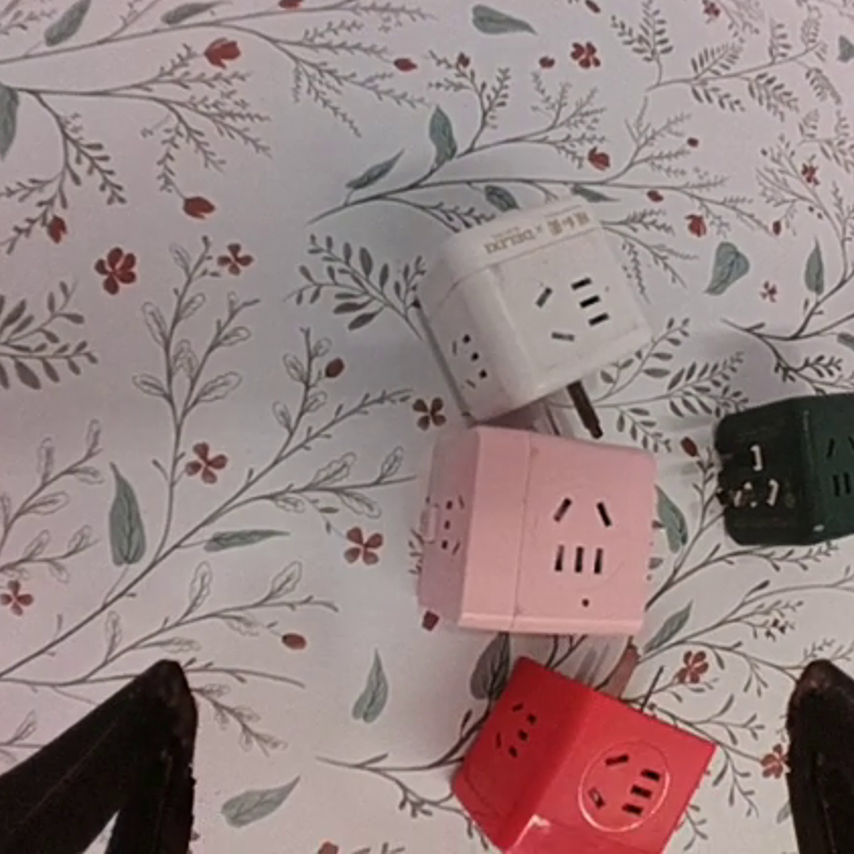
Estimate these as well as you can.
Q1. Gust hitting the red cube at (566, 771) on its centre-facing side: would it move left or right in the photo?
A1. Right

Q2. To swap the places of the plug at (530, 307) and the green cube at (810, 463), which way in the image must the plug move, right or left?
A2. Right

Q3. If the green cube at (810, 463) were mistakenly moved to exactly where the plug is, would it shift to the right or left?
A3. Left

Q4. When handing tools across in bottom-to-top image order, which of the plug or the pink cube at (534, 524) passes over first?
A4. The pink cube

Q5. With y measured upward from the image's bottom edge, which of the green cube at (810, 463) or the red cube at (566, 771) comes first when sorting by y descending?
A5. The green cube

